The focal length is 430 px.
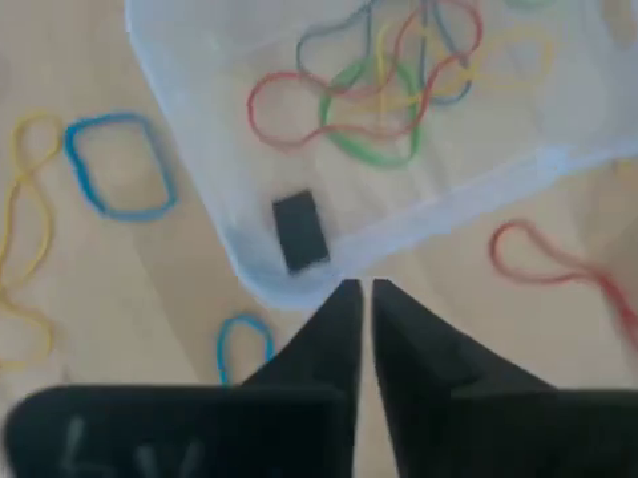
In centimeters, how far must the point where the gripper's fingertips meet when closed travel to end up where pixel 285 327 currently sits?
13.8

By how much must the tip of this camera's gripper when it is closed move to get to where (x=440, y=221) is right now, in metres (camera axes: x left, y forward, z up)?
(-0.058, 0.135, 0.029)

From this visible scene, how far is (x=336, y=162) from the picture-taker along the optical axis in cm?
24.0

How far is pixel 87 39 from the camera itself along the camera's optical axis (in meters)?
0.23

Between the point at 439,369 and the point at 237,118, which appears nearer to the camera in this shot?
the point at 439,369

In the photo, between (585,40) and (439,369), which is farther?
(585,40)

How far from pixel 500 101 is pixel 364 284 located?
0.13 metres

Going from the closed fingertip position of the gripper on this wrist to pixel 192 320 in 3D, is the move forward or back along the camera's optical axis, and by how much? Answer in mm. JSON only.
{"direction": "forward", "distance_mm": 128}

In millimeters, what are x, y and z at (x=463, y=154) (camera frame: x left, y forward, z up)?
(-82, 244, 48)

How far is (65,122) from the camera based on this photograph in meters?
0.23

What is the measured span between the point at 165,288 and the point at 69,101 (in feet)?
0.37

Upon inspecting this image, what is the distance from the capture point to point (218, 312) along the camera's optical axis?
238 mm

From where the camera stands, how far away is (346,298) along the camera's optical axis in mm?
92

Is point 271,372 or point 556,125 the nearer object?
point 271,372

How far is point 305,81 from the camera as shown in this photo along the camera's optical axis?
0.24 m

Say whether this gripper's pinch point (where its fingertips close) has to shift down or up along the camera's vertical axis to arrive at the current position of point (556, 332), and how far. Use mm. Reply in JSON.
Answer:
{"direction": "down", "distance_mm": 36}

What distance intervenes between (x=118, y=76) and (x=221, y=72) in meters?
0.06

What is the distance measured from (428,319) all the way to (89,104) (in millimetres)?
226

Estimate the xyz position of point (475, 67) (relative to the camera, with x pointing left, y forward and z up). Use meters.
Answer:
(-0.088, 0.243, 0.097)

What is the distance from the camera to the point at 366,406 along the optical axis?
244 millimetres

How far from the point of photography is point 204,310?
0.24m

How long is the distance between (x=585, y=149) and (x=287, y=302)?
0.19 m

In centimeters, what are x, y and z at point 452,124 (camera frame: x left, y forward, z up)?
(-7.6, 24.3, 6.5)

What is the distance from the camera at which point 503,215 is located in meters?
0.25

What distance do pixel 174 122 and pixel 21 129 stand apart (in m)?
0.08
